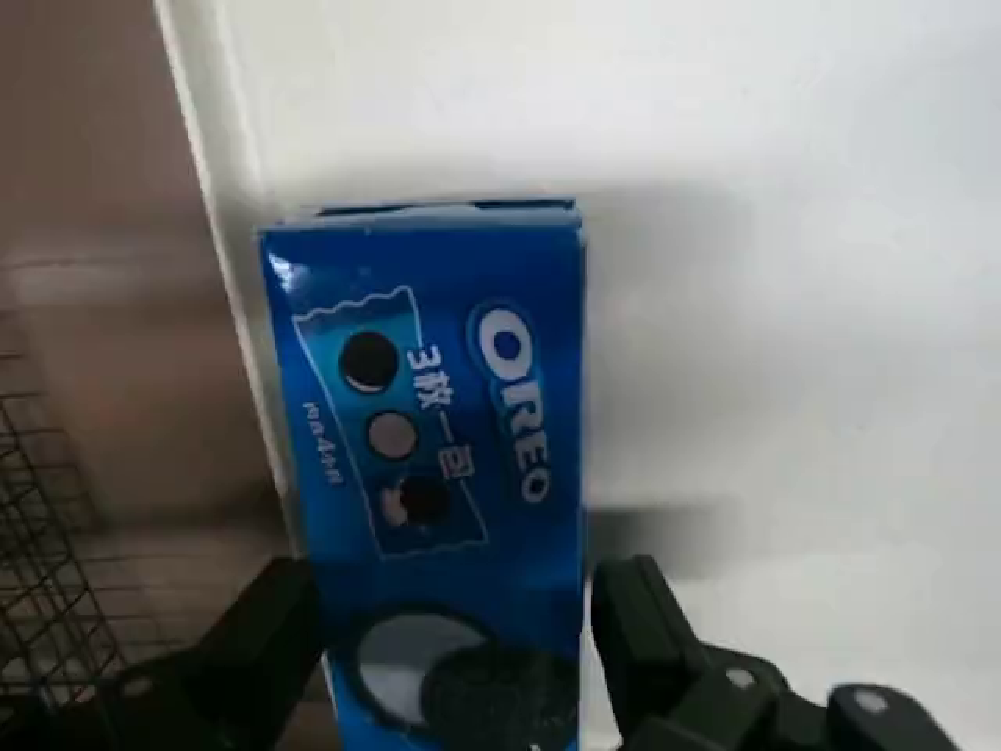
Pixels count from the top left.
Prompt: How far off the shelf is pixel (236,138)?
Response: It's 0 mm up.

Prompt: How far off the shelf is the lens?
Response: It's 162 mm up.

